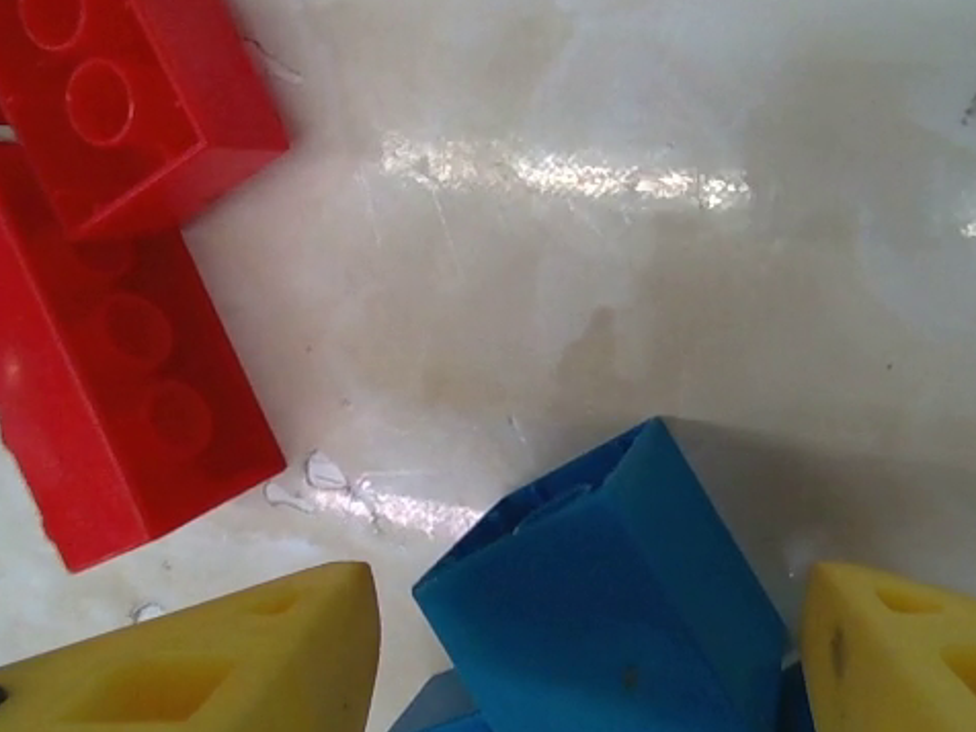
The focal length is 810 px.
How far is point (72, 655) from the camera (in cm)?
6.8
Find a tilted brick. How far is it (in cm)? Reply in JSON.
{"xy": [605, 618], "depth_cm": 9.7}
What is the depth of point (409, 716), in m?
0.13
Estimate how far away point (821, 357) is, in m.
0.12
